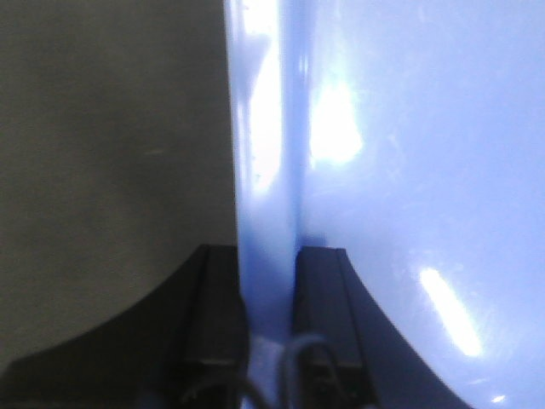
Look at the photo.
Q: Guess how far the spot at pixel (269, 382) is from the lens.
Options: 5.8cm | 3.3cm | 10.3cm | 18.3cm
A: 10.3cm
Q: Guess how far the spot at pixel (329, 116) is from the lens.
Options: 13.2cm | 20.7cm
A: 13.2cm
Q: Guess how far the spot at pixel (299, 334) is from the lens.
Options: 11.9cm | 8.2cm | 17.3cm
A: 8.2cm
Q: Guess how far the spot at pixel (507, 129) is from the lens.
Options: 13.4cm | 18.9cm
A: 13.4cm
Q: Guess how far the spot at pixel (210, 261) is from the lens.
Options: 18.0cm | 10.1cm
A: 10.1cm
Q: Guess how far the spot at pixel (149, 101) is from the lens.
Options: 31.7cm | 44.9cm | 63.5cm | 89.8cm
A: 31.7cm
